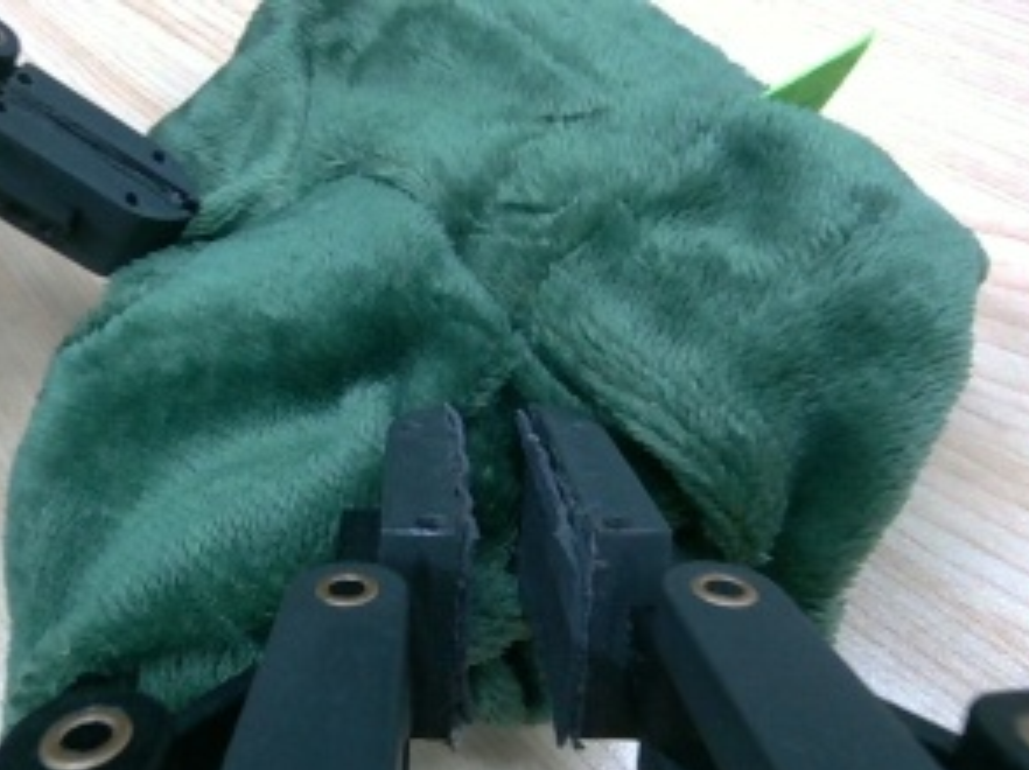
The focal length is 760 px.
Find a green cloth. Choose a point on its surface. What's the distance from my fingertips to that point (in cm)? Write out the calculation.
Where the fingertips would meet: pixel (482, 463), depth ≈ 11.2 cm
Green cloth: pixel (523, 264), depth ≈ 11.1 cm
Forward = object depth - fingertip depth = 11.1 - 11.2 = -0.1 cm
Right of the fingertips ≈ 0.6 cm
Down from the fingertips ≈ -2.9 cm
Distance = sqrt(forward^2 + right^2 + down^2) = sqrt((-0.1)^2 + 0.6^2 + (-2.9)^2) = 3.0 cm
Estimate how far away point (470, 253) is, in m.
0.117
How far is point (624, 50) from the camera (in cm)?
13.7
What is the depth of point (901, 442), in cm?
9.9
